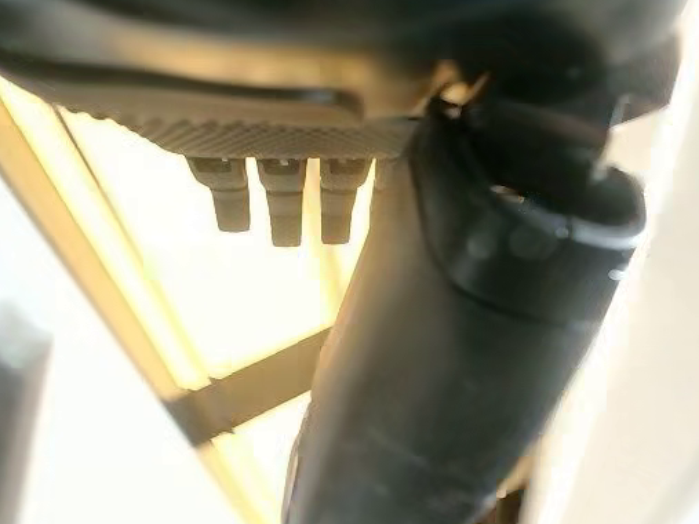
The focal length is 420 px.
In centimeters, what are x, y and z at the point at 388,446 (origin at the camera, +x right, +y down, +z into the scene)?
(0.6, 3.0, 6.7)

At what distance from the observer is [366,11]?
0.045 metres

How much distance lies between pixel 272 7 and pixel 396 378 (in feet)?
0.162

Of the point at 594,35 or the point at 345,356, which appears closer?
the point at 594,35

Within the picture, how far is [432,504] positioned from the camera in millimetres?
70

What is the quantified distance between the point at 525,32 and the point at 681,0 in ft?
0.057

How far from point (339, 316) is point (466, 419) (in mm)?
26

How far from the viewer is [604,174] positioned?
55mm

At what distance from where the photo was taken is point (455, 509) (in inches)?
2.75

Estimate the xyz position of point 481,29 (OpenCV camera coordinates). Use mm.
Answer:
(14, -25, 47)

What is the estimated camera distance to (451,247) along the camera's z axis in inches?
2.00

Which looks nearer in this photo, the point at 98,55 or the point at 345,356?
the point at 98,55

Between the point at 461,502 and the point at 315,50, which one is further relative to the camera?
the point at 461,502

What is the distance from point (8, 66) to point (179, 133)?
2.3cm

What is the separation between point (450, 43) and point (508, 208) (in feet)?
0.065

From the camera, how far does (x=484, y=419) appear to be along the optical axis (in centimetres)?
6.0

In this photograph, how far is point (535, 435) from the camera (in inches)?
2.44

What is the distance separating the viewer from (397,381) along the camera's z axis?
0.062 meters

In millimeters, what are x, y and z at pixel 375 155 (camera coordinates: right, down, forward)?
(5, -20, 78)

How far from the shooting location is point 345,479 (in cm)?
7.4
